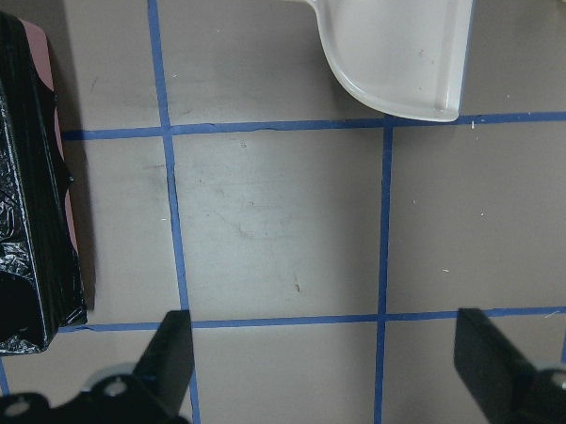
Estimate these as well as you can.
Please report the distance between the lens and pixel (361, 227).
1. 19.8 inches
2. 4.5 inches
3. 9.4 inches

1

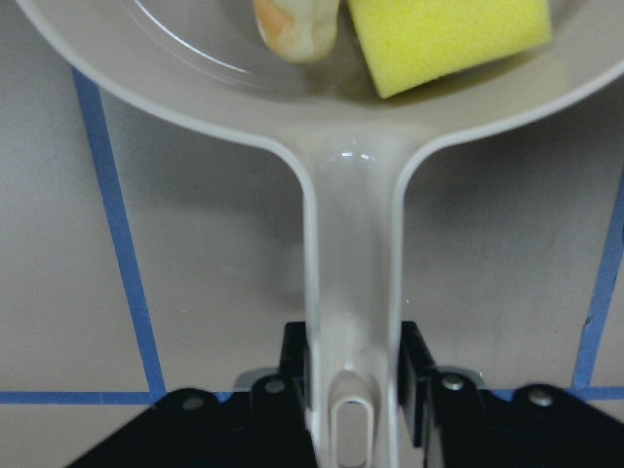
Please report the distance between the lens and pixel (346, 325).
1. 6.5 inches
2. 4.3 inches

1

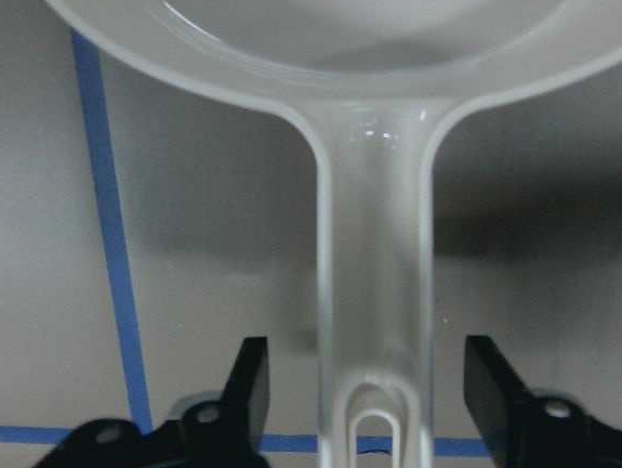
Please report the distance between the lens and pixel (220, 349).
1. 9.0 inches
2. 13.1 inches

1

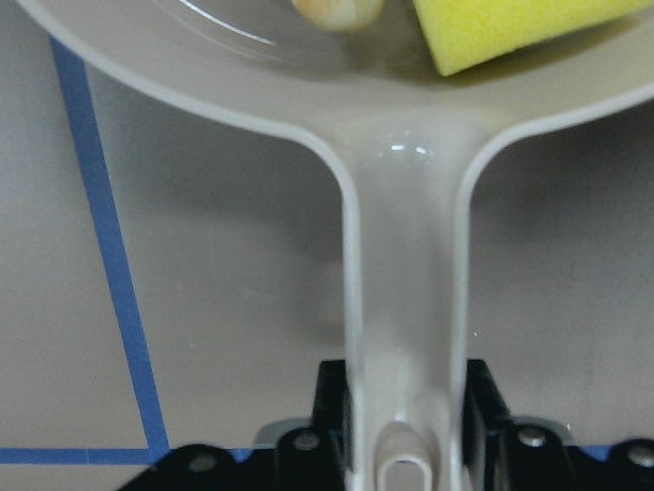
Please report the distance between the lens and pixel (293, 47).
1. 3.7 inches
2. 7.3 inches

2

